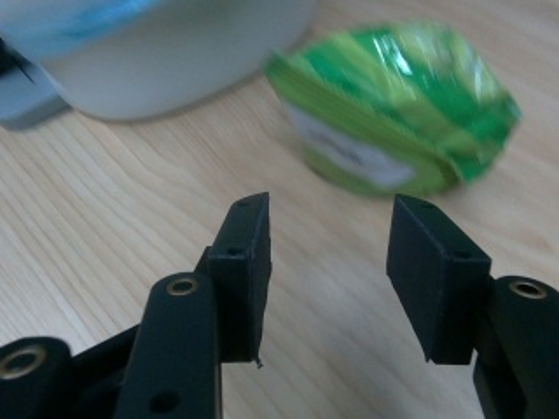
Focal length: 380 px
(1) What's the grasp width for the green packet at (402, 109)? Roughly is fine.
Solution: 8 centimeters.
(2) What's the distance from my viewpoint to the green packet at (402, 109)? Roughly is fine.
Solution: 14 centimeters.
